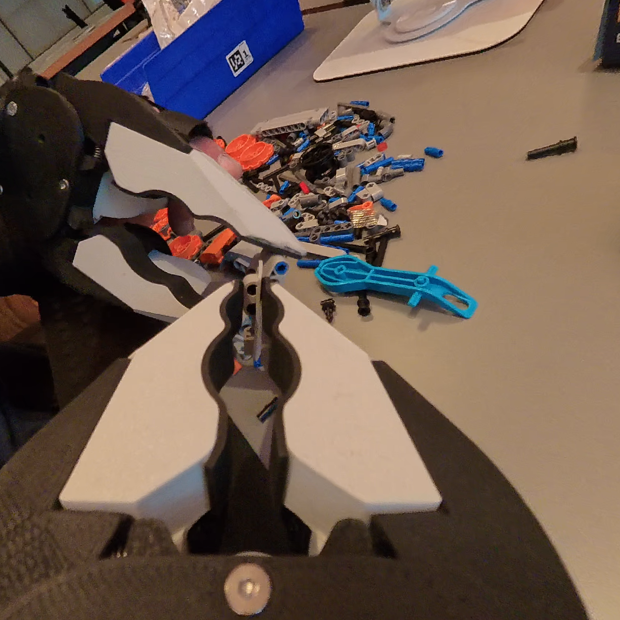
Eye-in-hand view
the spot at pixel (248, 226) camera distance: 16 centimeters
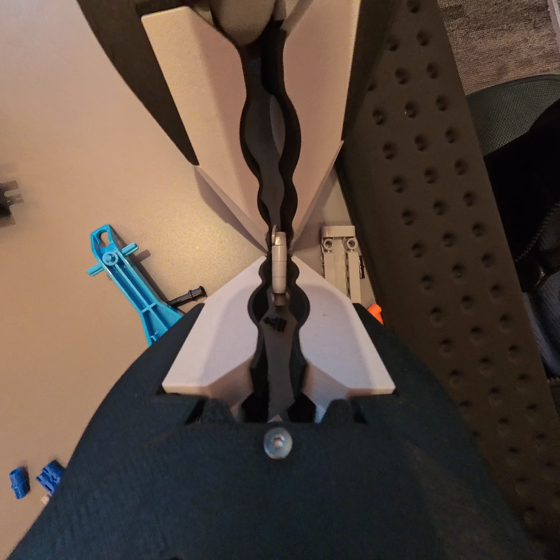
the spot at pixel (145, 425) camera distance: 6 centimeters
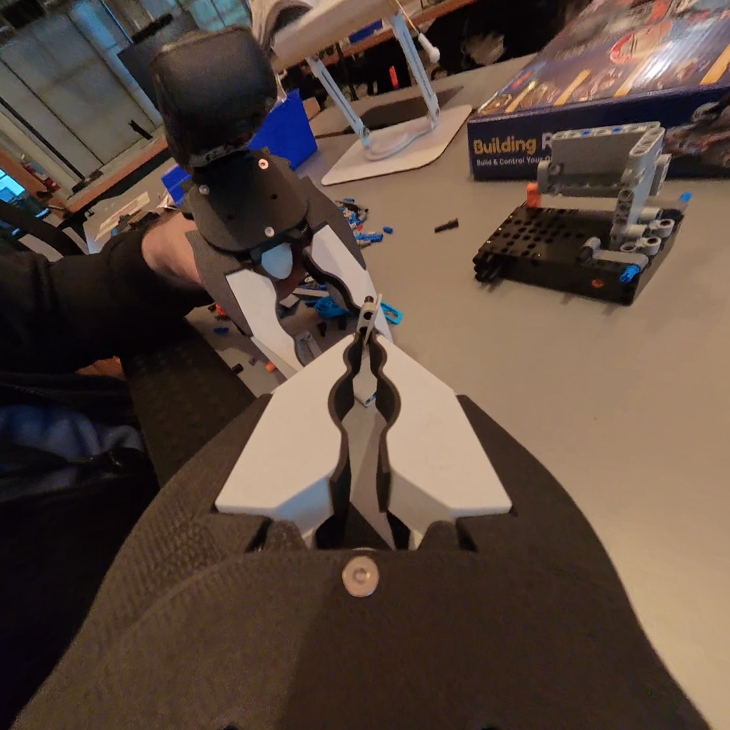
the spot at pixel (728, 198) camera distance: 21 centimeters
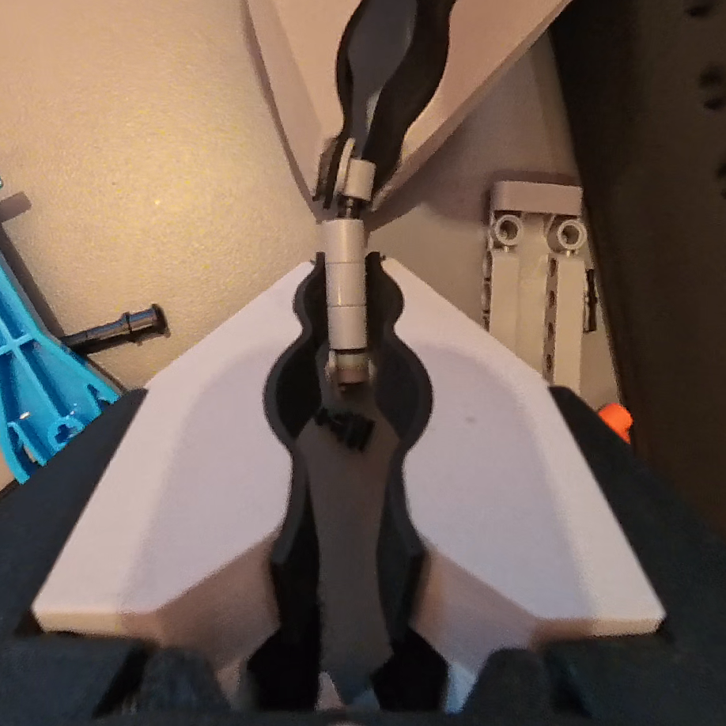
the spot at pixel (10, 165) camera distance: 14 centimeters
